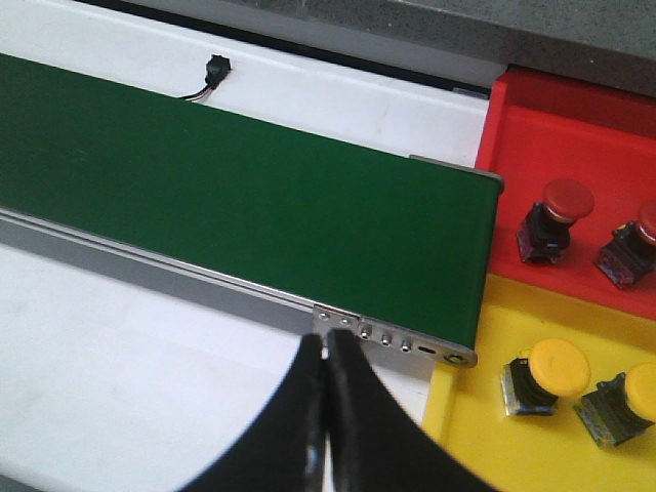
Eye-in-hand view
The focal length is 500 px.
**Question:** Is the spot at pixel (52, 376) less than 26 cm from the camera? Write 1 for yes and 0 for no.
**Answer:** 0

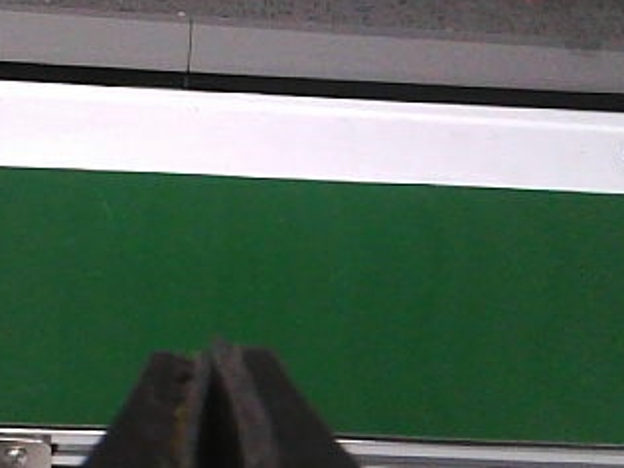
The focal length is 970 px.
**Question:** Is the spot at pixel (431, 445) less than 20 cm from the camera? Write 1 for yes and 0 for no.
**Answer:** 0

